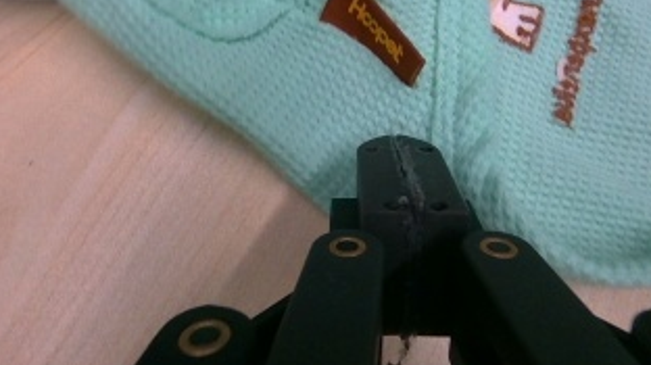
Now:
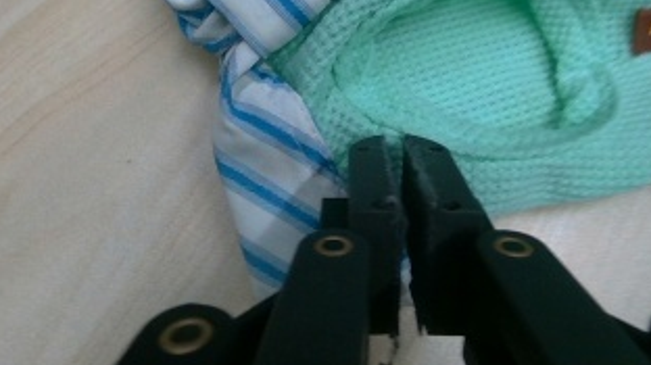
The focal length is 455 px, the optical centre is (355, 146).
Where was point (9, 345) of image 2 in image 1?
out of view
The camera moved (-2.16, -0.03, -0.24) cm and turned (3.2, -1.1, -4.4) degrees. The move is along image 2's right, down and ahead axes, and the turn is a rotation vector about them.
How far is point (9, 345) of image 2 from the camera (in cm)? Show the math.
In image 1: out of view, so can't triangulate
Depth ≈ 9.8 cm
